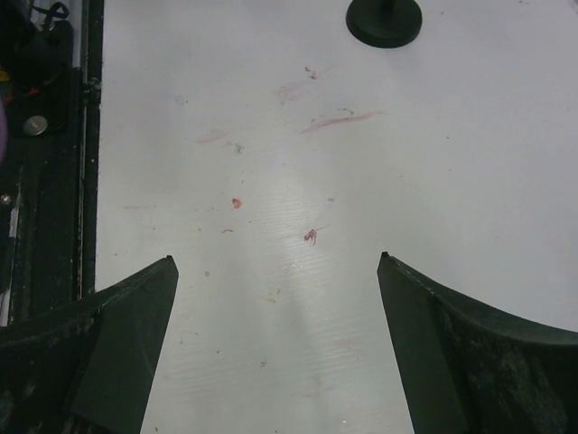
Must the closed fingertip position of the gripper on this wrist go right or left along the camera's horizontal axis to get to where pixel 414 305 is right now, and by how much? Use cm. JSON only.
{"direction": "right", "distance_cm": 4.4}

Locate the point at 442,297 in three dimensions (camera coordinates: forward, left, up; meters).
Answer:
(0.096, -0.041, -0.022)

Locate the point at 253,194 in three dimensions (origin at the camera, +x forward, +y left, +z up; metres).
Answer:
(0.408, 0.044, 0.028)

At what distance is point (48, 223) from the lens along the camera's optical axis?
394mm

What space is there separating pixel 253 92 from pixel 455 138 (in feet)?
0.870

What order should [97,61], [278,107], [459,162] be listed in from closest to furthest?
1. [459,162]
2. [278,107]
3. [97,61]

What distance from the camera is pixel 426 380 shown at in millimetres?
99

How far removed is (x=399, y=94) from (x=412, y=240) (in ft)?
0.673

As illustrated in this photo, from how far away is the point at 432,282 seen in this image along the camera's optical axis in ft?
0.368

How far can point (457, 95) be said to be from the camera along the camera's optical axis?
18.38 inches

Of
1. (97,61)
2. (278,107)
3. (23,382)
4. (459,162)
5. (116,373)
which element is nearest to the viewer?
(23,382)

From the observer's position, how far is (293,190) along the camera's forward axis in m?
0.411

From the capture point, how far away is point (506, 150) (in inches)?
17.04

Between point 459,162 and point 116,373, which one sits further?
point 459,162

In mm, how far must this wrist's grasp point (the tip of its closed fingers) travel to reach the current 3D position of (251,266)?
231

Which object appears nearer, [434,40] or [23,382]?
[23,382]

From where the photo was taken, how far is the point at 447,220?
0.396m

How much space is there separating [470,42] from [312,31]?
22.8 centimetres

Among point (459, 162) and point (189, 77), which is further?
point (189, 77)

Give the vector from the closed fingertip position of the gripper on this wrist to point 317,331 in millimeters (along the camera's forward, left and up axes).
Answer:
(200, -32, -91)

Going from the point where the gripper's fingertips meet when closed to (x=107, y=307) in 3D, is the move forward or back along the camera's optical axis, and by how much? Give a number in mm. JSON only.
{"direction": "back", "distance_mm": 54}

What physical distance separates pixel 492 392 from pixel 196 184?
0.384m

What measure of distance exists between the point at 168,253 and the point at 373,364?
23.8 centimetres

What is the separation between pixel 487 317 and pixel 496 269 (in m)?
0.339

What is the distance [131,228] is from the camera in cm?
39.2

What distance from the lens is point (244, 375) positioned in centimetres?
33.3

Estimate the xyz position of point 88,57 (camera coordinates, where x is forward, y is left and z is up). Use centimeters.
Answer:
(50.0, 28.9, 23.0)
